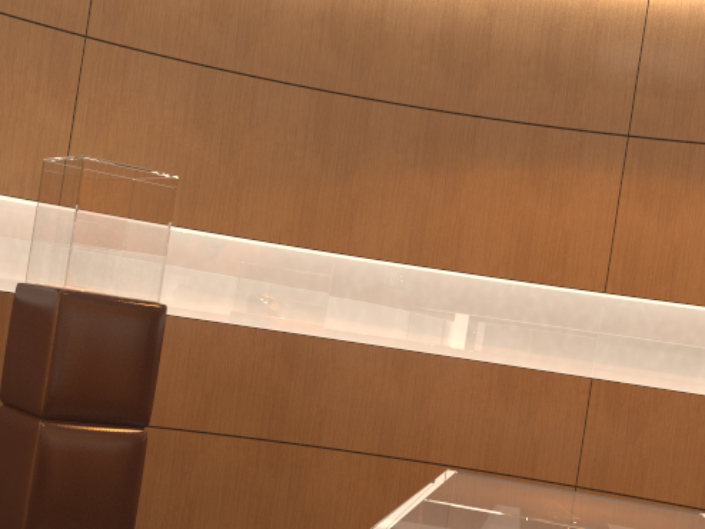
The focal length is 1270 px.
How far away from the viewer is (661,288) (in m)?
5.92

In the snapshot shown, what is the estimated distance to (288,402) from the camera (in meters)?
5.94

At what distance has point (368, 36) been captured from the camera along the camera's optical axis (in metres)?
6.05

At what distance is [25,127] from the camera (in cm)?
541

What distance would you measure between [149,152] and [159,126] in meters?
0.13

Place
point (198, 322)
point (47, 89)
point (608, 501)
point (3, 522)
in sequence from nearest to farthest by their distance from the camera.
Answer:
point (608, 501) → point (3, 522) → point (47, 89) → point (198, 322)

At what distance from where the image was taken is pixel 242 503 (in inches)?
231

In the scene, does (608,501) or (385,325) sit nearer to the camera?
(608,501)

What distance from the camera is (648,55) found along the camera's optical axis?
6024 mm

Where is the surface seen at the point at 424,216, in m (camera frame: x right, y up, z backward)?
(0.34, 0.23, -6.06)

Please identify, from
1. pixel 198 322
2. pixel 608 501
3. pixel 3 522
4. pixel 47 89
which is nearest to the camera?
pixel 608 501

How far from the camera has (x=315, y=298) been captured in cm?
598

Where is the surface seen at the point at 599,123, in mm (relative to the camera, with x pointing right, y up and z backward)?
(1165, 662, -6044)

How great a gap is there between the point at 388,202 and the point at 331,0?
0.98 m

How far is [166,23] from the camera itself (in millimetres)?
5737

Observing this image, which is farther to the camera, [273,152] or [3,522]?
[273,152]

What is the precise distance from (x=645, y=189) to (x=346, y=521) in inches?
82.6

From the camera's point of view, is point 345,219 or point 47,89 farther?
point 345,219

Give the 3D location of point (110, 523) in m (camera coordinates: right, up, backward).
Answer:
(-0.92, -0.99, -4.78)

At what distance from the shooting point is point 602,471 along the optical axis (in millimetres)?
5911

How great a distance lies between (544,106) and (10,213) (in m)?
2.52

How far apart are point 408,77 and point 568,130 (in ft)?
2.62

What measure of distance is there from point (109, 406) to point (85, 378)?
0.15m
